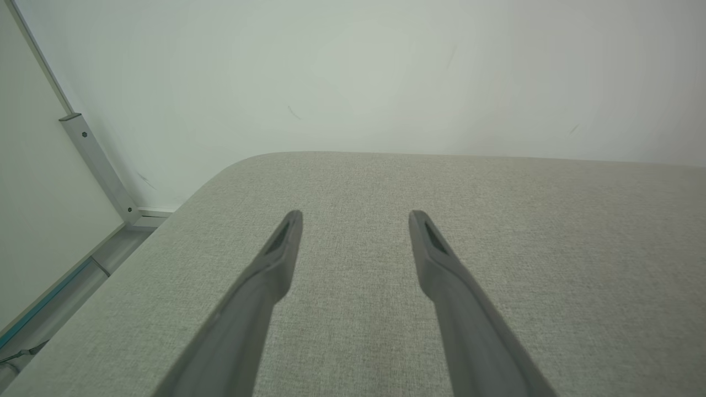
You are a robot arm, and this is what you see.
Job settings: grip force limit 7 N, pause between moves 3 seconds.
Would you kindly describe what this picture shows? The picture shows a pair of grey gripper fingers above a bare, finely speckled surface with a rounded corner, with a plain white wall behind it and a pale panel with a grey metal frame on the left.
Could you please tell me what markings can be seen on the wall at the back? A few faint scuff marks
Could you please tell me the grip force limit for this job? 7 N
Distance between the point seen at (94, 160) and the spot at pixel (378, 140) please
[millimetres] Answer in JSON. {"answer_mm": 651}
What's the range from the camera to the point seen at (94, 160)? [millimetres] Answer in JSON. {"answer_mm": 595}
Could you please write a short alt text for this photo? Two grey gripper fingers reach over an empty, light grey surface beside a white wall.
